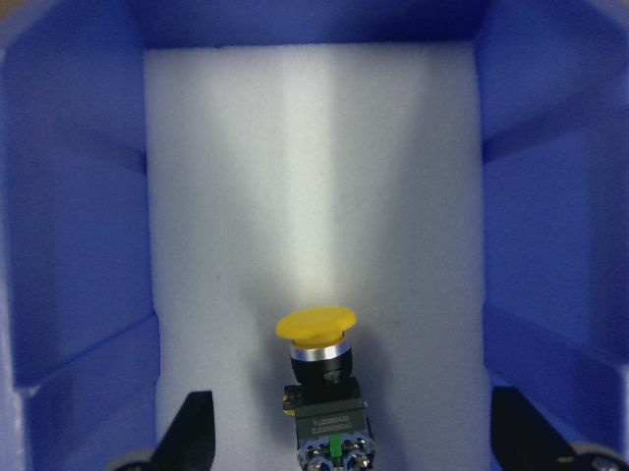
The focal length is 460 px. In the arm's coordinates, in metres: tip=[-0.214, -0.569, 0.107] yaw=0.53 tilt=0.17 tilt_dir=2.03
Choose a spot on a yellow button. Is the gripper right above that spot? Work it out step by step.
Yellow button: at (319, 377)
Spot straight below the gripper: (341, 366)
Gap right in the picture ≈ -0.010 m
Gap up in the picture ≈ -0.005 m
Picture right, in the arm's axes = (cos(yaw), sin(yaw)) = (cos(0.53), sin(0.53)) = (0.863, 0.506)
Picture up, in the arm's axes = (-sin(yaw), cos(yaw)) = (-0.506, 0.863)
Move = gap right × picture right + gap up × picture up = -0.010 × (0.863, 0.506) + (-0.005) × (-0.506, 0.863) = (-0.006, -0.009) m
Goal = tip + move = (-0.214, -0.569) + (-0.006, -0.009) = (-0.220, -0.578) m
Length of the move = √((-0.006)² + (-0.009)²) = 0.011 m
Lined up (within 0.02 m)? 0.011 < 0.02, so yes
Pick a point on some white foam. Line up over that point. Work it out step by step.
White foam: at (314, 167)
Spot straight below the gripper: (341, 366)
Gap right in the picture ≈ -0.010 m
Gap up in the picture ≈ 0.098 m
Picture right, in the arm's axes = (cos(yaw), sin(yaw)) = (cos(0.53), sin(0.53)) = (0.863, 0.506)
Picture up, in the arm's axes = (-sin(yaw), cos(yaw)) = (-0.506, 0.863)
Move = gap right × picture right + gap up × picture up = -0.010 × (0.863, 0.506) + 0.098 × (-0.506, 0.863) = (-0.058, 0.080) m
Goal = tip + move = (-0.214, -0.569) + (-0.058, 0.080) = (-0.272, -0.489) m
Length of the move = √((-0.058)² + 0.080²) = 0.099 m
Lined up before moving (within 0.02 m)? 0.099 ≥ 0.02, so no
